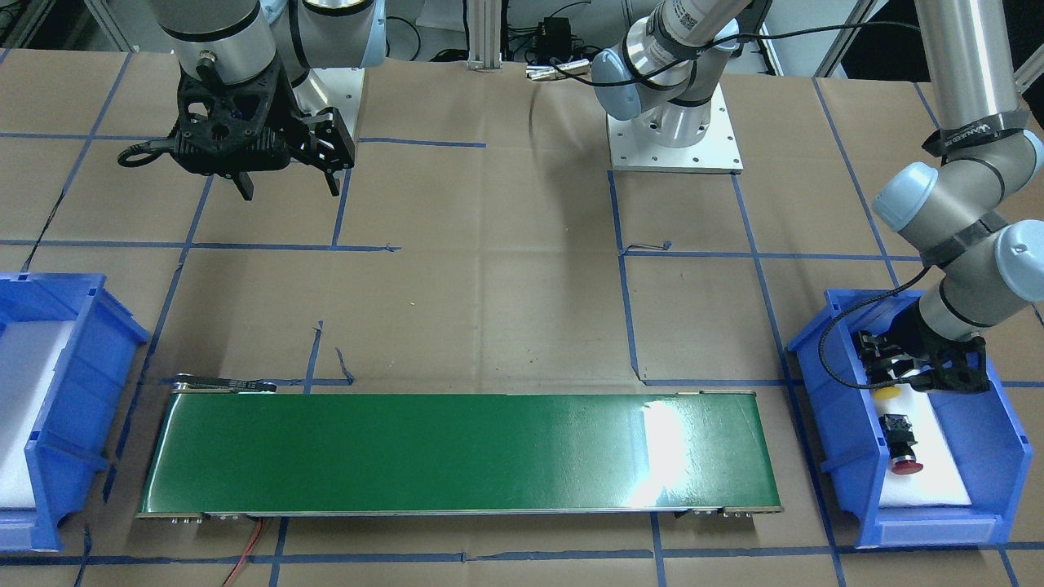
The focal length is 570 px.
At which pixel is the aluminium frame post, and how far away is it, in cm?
(485, 16), 109.0 cm
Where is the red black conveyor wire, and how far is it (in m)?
(259, 523), 0.733 m
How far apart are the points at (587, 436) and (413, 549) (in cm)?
26.9
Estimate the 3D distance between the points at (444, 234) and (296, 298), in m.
0.264
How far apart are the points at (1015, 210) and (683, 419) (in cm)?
85.7
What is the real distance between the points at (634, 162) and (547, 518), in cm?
66.4
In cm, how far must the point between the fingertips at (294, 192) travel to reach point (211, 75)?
20.2
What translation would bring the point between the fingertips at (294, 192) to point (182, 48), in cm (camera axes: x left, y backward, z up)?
0.3, 19.8, 7.1
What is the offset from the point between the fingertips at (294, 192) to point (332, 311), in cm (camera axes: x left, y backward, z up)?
5.3, -28.2, -13.7
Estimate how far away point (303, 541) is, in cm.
73.3
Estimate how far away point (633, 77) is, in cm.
87.5
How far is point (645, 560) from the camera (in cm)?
74.3
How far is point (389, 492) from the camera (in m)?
0.702
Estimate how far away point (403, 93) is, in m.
1.158
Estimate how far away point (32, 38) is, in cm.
232.3
